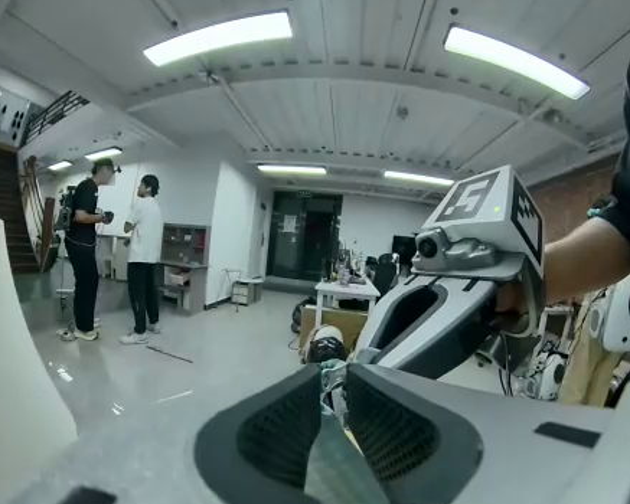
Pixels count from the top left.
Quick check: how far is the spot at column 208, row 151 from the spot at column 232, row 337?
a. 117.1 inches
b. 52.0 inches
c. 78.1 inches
a
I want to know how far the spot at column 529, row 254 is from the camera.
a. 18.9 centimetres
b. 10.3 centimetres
b
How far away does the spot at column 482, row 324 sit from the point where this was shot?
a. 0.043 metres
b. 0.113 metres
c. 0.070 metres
b
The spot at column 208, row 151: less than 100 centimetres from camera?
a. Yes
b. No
b
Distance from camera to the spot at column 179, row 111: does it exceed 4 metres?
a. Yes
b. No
b
